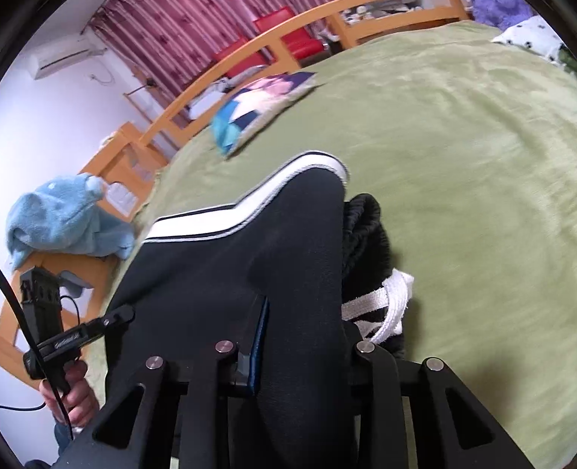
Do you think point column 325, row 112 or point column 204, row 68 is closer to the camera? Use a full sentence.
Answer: Comparing point column 325, row 112 with point column 204, row 68, the nearer to the camera is point column 325, row 112.
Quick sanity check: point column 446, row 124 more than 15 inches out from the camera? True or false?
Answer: false
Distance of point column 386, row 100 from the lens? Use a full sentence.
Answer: Point column 386, row 100 has a depth from the camera of 14.5 inches.
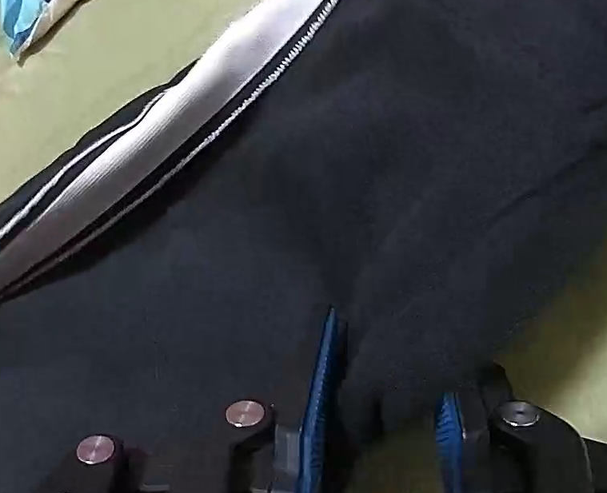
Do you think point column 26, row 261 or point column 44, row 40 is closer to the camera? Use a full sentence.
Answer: Comparing point column 26, row 261 with point column 44, row 40, the nearer to the camera is point column 26, row 261.
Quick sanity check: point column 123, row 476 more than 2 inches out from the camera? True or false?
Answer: true
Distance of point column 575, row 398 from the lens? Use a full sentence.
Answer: Point column 575, row 398 has a depth from the camera of 5.4 inches.
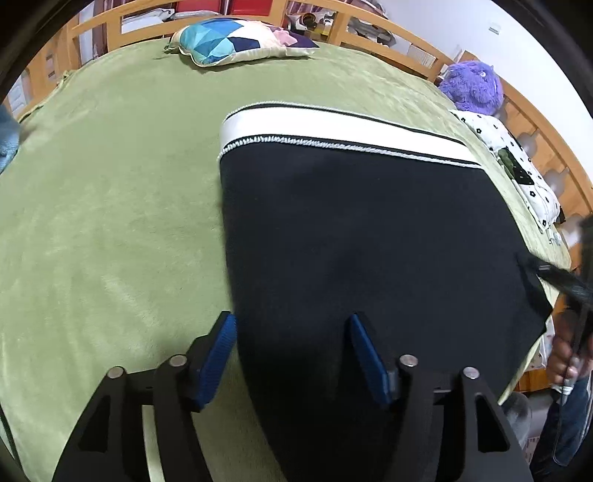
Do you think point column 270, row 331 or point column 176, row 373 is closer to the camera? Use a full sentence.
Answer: Comparing point column 270, row 331 with point column 176, row 373, the nearer to the camera is point column 176, row 373.
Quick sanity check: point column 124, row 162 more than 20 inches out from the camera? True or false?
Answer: false
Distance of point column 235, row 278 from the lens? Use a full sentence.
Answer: Point column 235, row 278 has a depth from the camera of 5.6 inches.
